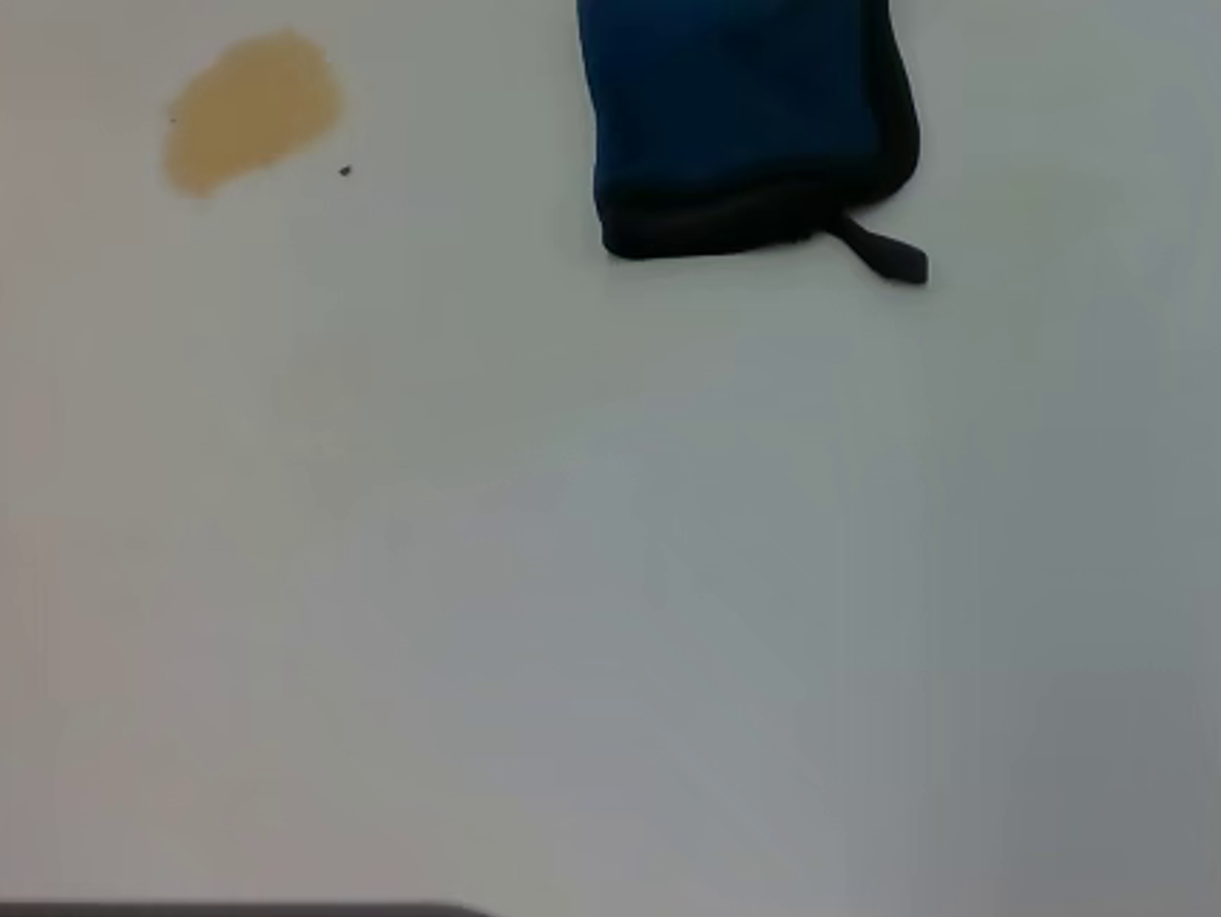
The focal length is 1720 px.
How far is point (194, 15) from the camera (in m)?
0.631
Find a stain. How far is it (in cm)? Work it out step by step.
Pixel: (262, 103)
Opposite edges: (165, 148), (328, 67)
Apparent span = sqrt((328 - 165)^2 + (148 - 67)^2) = 182 px
Real span ≈ 6.1 cm
Distance = focal length * real span / apparent span = 1720 * 6.1 / 182 = 57.6 cm
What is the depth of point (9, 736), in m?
0.483
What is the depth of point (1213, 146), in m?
0.571
